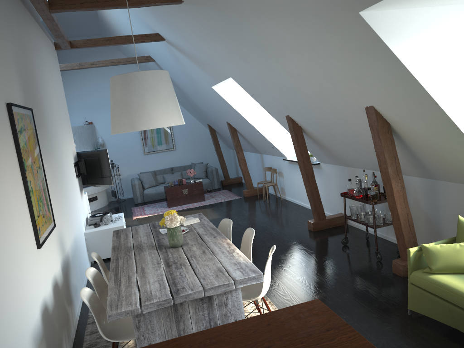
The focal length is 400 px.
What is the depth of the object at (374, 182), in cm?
501.2
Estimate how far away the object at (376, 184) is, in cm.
513.5
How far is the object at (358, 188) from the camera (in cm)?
511.7
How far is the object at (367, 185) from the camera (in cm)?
505.7
